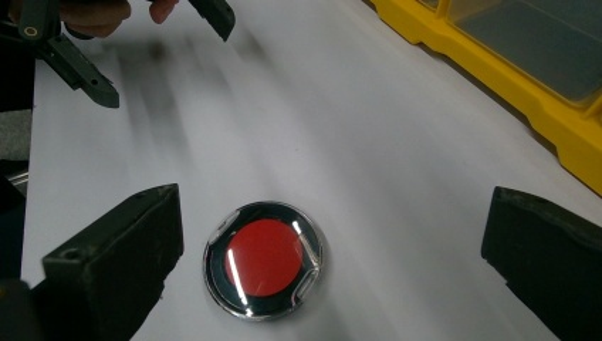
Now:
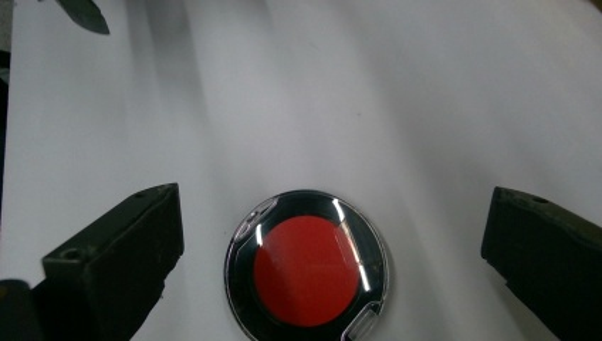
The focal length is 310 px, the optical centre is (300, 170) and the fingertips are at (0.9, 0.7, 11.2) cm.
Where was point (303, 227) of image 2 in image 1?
[261, 228]
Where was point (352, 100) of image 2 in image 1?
[292, 140]
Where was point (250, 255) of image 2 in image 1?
[221, 253]
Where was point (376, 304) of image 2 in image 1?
[314, 273]
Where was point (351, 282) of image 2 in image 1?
[296, 261]
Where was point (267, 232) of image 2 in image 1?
[234, 235]
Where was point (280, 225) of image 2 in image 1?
[243, 228]
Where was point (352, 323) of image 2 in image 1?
[298, 287]
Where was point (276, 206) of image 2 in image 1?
[239, 216]
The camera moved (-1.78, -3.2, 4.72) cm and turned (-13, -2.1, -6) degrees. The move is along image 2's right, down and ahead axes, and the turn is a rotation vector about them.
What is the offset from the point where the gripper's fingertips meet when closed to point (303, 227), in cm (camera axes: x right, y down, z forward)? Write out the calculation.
Match in image 1: (261, 228)
Lens distortion: small
Corrected for the turn = (261, 228) rotated by (13, 2.1, 6) degrees = (271, 153)
Shift in y = 153 - 227 = -74 px
Pixels from centre = 153 - 170 = -17 px
Depth = (focal length * move down - pixels from centre * move ahead) / shift = (310 * (-3.2) - (-17) * 4.72) / (-74) = (-992 - (-80.24)) / (-74) = -911.76 / (-74) = 12.3 cm
Right of the camera = (x - centre x) * depth / focal length = (303 - 300) * 12.3 / 310 = 0.1 cm
Down from the camera = (y - centre y) * depth / focal length = (227 - 170) * 12.3 / 310 = 2.3 cm
Offset = (right, down, depth) - fingertips = (0.1, 2.3, 12.3) - (0.9, 0.7, 11.2) = (-0.8, 1.6, 1.1) cm
Would closing now pinch that exact spot? no
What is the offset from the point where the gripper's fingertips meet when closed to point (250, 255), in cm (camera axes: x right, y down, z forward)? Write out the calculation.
Match in image 1: (221, 253)
Lens distortion: small
Corrected for the turn = (221, 253) rotated by (13, 2.1, 6) degrees = (231, 173)
Shift in y = 173 - 255 = -82 px
Pixels from centre = 173 - 170 = 3 px
Depth = (focal length * move down - pixels from centre * move ahead) / shift = (310 * (-3.2) - 3 * 4.72) / (-82) = (-992 - 14.16) / (-82) = -1006.16 / (-82) = 12.3 cm
Right of the camera = (x - centre x) * depth / focal length = (250 - 300) * 12.3 / 310 = -2.0 cm
Down from the camera = (y - centre y) * depth / focal length = (255 - 170) * 12.3 / 310 = 3.4 cm
Offset = (right, down, depth) - fingertips = (-2.0, 3.4, 12.3) - (0.9, 0.7, 11.2) = (-2.9, 2.7, 1.1) cm
Would closing now pinch that exact spot? no
